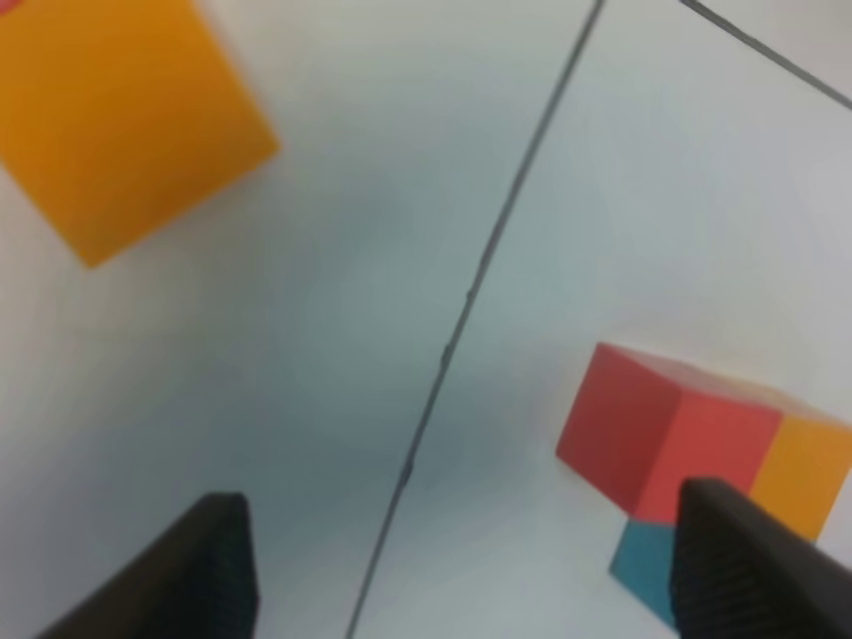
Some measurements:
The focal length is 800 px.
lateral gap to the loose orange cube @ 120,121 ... Left 5 centimetres.
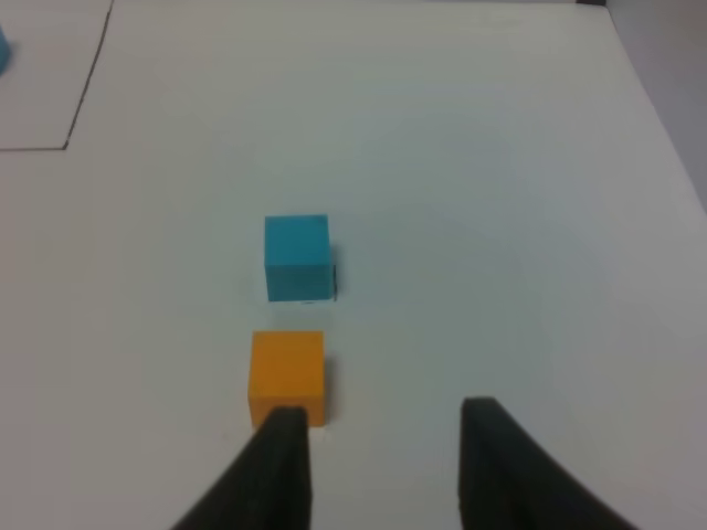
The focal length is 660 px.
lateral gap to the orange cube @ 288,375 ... Left 4 centimetres.
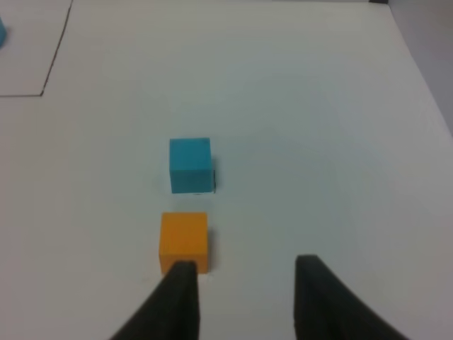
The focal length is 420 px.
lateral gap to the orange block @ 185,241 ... Left 4 centimetres.
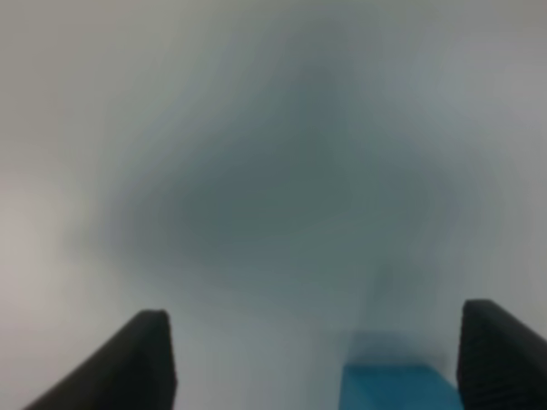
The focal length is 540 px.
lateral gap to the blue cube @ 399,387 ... Right 4 centimetres.
